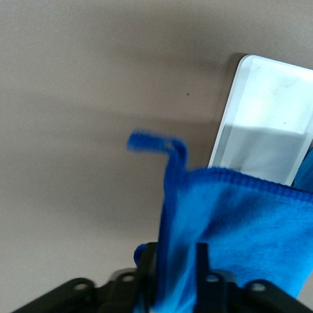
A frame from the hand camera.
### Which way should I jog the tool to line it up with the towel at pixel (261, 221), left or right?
Right, as far as I can tell.

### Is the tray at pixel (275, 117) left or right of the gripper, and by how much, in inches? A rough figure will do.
4 inches to the right, approximately.

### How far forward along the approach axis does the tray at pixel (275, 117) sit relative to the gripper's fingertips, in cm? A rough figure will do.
That'd be 12 centimeters.

